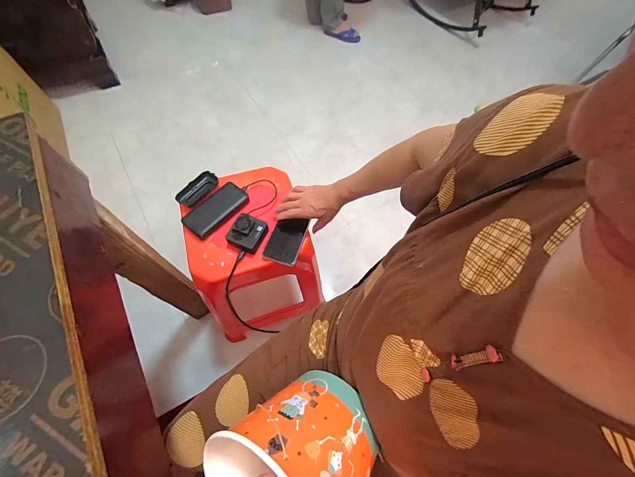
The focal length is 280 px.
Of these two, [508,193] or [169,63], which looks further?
[169,63]

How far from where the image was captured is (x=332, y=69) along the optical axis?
5.885 ft

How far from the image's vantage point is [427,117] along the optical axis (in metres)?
1.76

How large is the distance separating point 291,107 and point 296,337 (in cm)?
146.4

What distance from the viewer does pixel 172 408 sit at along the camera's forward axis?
0.80 metres

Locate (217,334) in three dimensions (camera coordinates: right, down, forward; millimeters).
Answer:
(-356, 341, 977)

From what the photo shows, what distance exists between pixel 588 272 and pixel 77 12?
6.286 ft

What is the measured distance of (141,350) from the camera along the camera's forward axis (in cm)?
101.1

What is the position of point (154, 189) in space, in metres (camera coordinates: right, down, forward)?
(-0.747, -0.223, 1.267)

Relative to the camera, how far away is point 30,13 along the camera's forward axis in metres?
1.10

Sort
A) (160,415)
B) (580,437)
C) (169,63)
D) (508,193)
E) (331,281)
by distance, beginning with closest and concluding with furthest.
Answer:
(580,437), (508,193), (160,415), (331,281), (169,63)

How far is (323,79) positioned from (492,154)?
178.9 cm

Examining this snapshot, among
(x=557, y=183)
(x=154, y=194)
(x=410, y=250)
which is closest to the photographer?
(x=557, y=183)

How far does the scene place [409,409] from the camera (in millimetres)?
251

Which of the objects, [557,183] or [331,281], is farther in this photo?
[331,281]

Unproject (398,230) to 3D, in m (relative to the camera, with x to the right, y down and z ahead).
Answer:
(0.355, -0.036, 1.207)

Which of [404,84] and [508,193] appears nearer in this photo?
[508,193]

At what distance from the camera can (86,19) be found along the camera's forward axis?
1.29 metres

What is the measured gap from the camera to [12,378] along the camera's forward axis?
214 mm

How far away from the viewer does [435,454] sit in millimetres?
219

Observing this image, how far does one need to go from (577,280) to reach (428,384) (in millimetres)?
141

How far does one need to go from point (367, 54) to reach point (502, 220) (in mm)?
2103

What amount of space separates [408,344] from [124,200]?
4.310 ft
